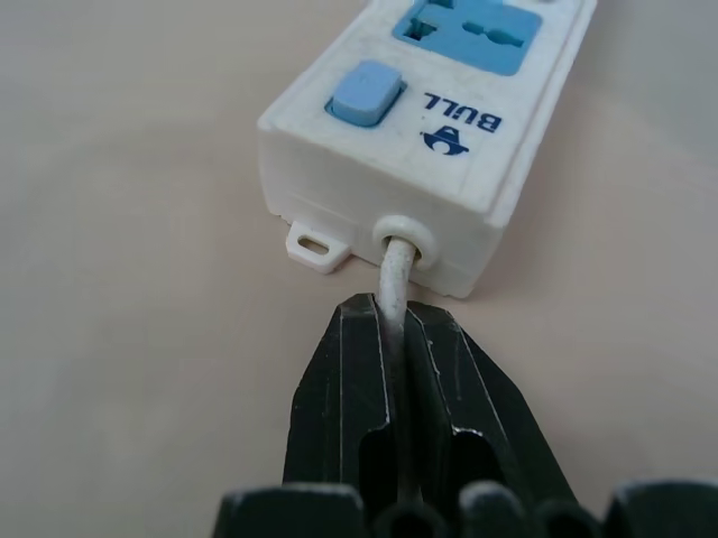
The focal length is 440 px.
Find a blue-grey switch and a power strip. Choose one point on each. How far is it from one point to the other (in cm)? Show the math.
Blue-grey switch: at (367, 92), depth ≈ 10.0 cm
Power strip: at (407, 135), depth ≈ 9.9 cm
Gap in the image plane ≈ 1.3 cm
Depth gap = 10.0 - 9.9 = 0.1 cm
Straight-line distance = √(gap in the image plane² + depth gap²) = √(1.3² + 0.1²) = 1.3 cm
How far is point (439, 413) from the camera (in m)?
0.064
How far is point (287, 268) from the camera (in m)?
0.128
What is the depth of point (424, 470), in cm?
6.8
